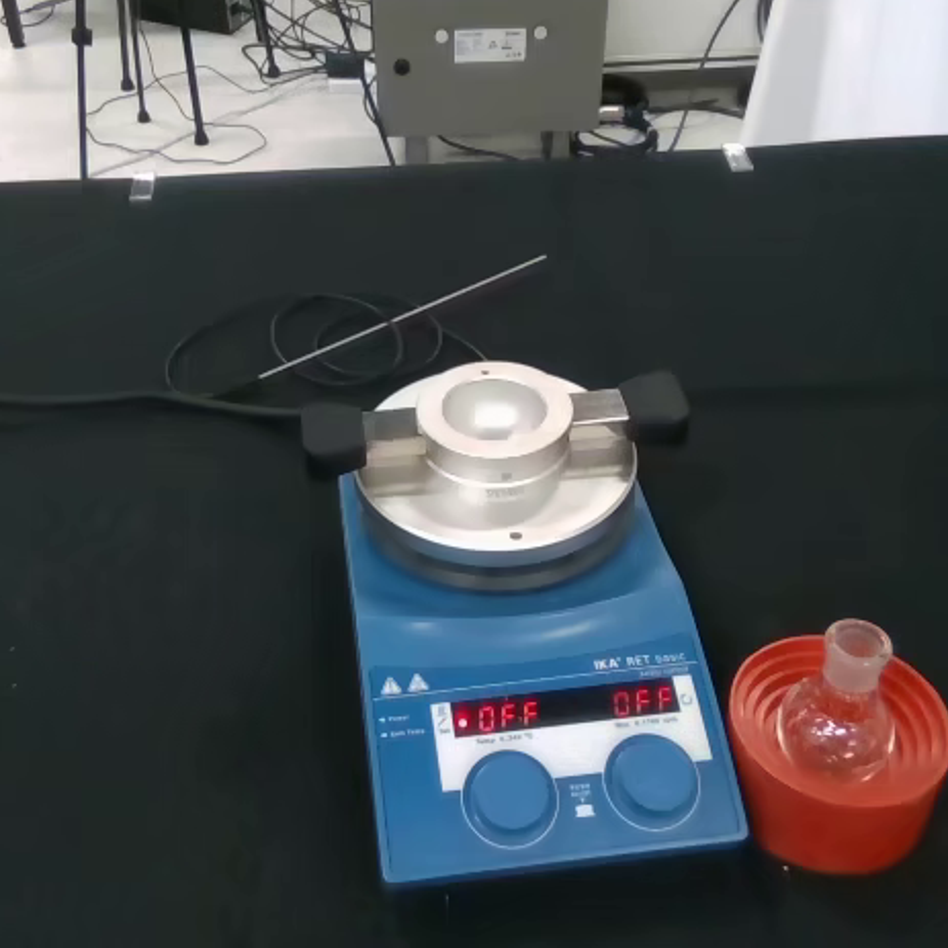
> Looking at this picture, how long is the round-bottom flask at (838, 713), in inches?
2.8 inches
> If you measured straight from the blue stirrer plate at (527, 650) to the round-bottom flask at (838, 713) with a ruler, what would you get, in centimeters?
13.6 centimeters
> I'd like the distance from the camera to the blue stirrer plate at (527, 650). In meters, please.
0.575 meters
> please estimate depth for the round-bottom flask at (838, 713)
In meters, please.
0.541 meters
